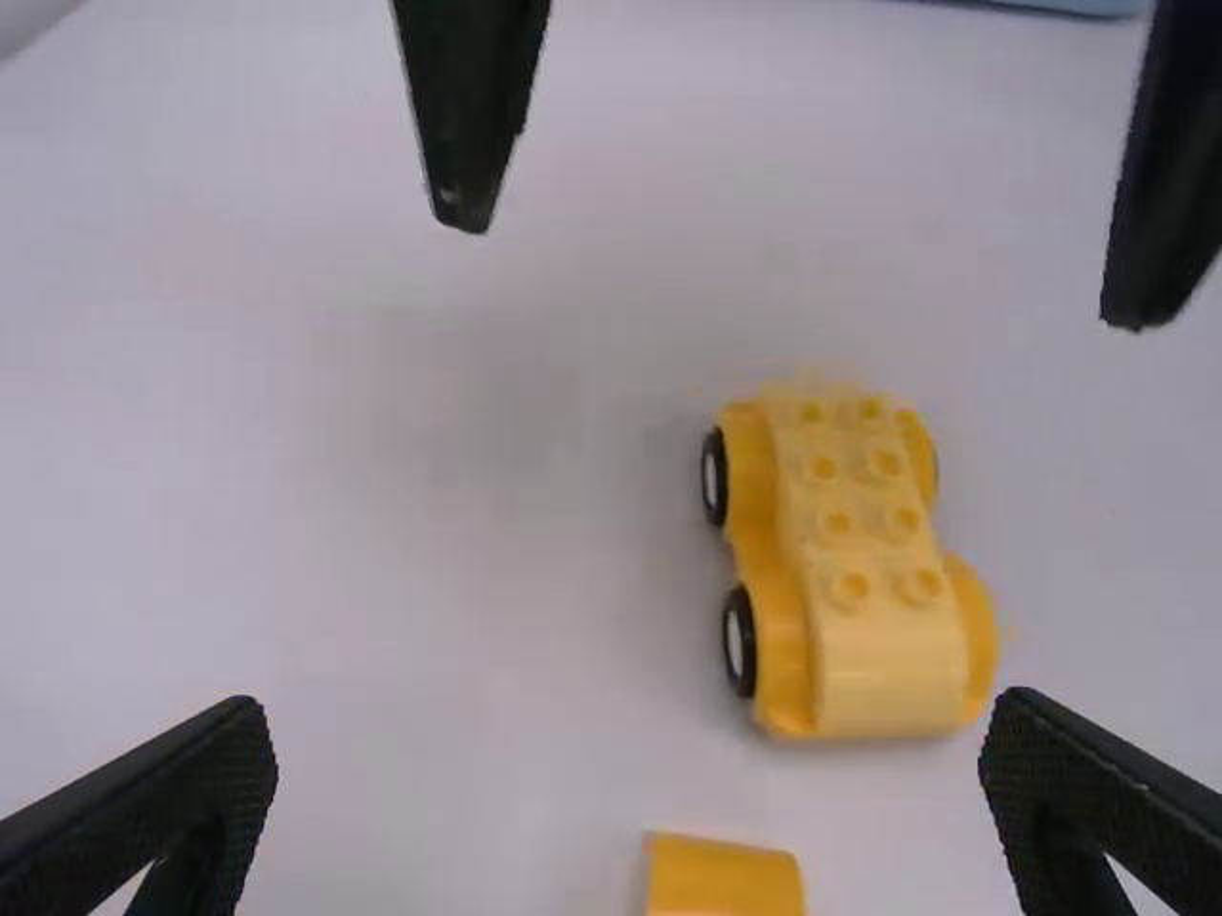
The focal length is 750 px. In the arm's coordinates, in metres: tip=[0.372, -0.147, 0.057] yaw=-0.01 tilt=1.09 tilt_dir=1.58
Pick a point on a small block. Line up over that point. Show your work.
Small block: pixel (722, 880)
Where the gripper would land: (646, 846)
Gap right in the picture: about 0.015 m
Gap up in the picture: about -0.007 m
Picture right, in the arm's axes = (cos(yaw), sin(yaw)) = (cos(-0.01), sin(-0.01)) = (1.000, -0.010)
Picture up, in the arm's axes = (-sin(yaw), cos(yaw)) = (0.010, 1.000)
Move = gap right * picture right + gap up * picture up = 0.015 * (1.000, -0.010) + (-0.007) * (0.010, 1.000) = (0.015, -0.007) m
New position = tip + move = (0.372, -0.147) + (0.015, -0.007) = (0.387, -0.154) m
Distance to move = sqrt(0.015^2 + (-0.007)^2) = 0.017 m
Lined up to begin with (within 0.02 m)? 0.017 < 0.02, so yes
